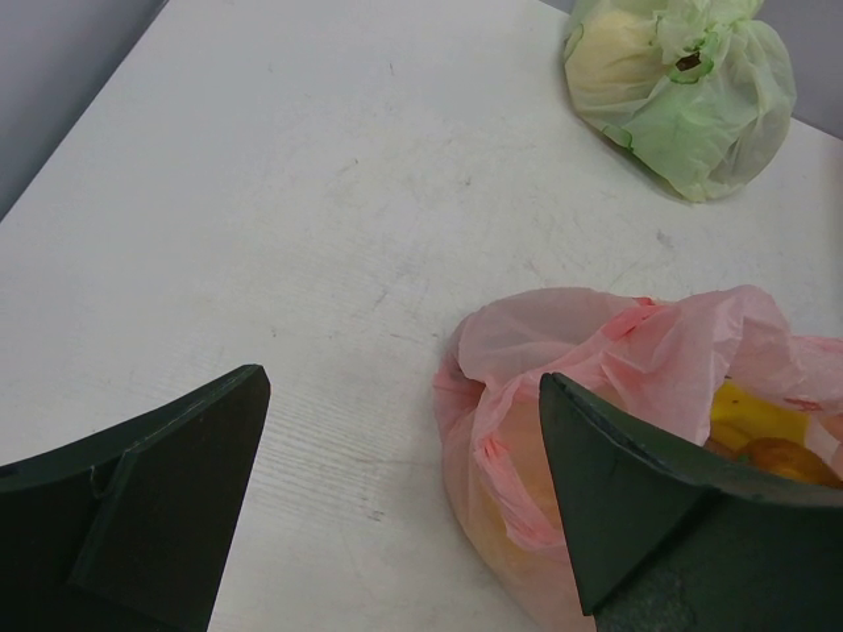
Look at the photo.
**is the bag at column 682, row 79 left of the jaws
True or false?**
false

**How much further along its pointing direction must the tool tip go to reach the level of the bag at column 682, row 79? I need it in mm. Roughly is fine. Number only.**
366

